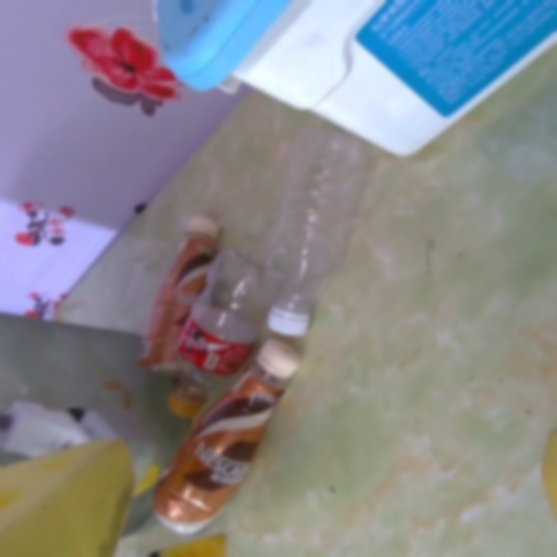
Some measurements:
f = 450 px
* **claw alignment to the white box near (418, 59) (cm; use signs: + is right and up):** [4.8, 7.8]
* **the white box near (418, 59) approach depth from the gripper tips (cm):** 20.8
